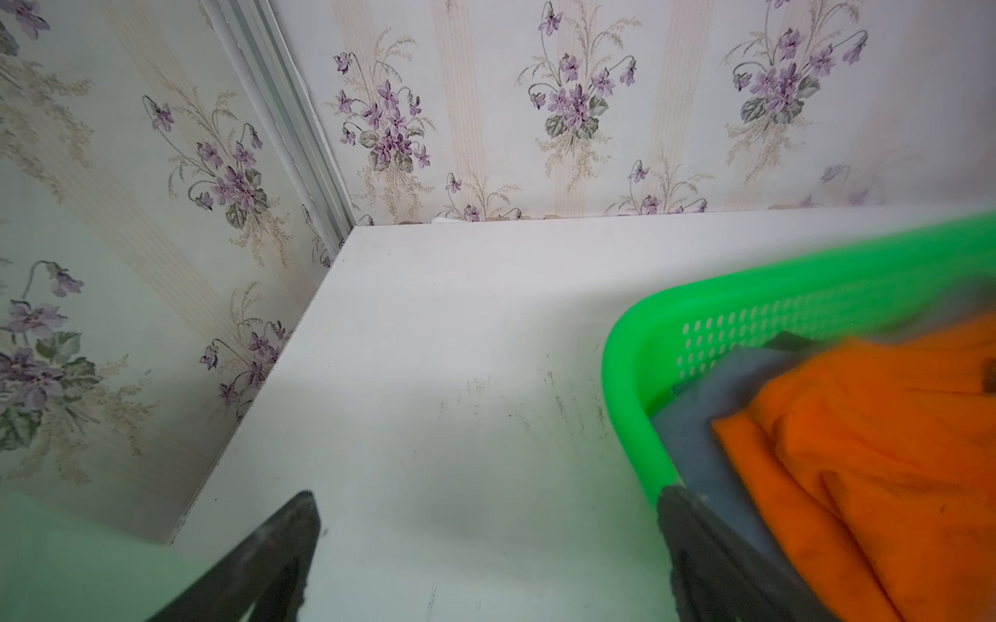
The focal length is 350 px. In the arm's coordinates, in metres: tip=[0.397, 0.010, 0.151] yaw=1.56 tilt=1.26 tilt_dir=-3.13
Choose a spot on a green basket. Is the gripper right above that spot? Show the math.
Green basket: pixel (835, 292)
Spot straight below the gripper: (512, 596)
Error right in the picture ~ 0.208 m
Error up in the picture ~ 0.124 m
Picture right, in the arm's axes = (cos(yaw), sin(yaw)) = (cos(1.56), sin(1.56)) = (0.011, 1.000)
Picture up, in the arm's axes = (-sin(yaw), cos(yaw)) = (-1.000, 0.011)
Move = error right * picture right + error up * picture up = 0.208 * (0.011, 1.000) + 0.124 * (-1.000, 0.011) = (-0.122, 0.209) m
Goal = tip + move = (0.397, 0.010) + (-0.122, 0.209) = (0.275, 0.219) m
Distance to move = sqrt((-0.122)**2 + 0.209**2) = 0.242 m
Lined up (within 0.02 m)? 0.242 >= 0.02, so no
